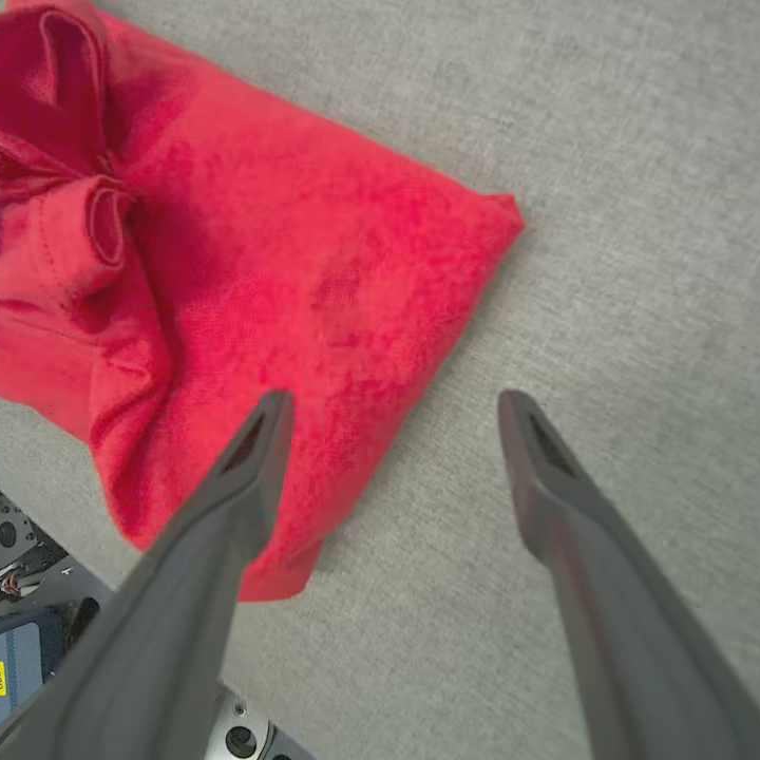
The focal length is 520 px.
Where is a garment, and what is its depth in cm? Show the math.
Position in the image: (216, 254)
Opposite edges: (85, 439), (262, 91)
Apparent size = sqrt((262 - 85)^2 + (439 - 91)^2) = 390 px
Actual size ≈ 12.3 cm
Depth = focal length * actual size / apparent size = 520 * 12.3 / 390 = 16.4 cm
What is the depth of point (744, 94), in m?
0.139
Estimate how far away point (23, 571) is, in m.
0.511
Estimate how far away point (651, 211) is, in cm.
14.4
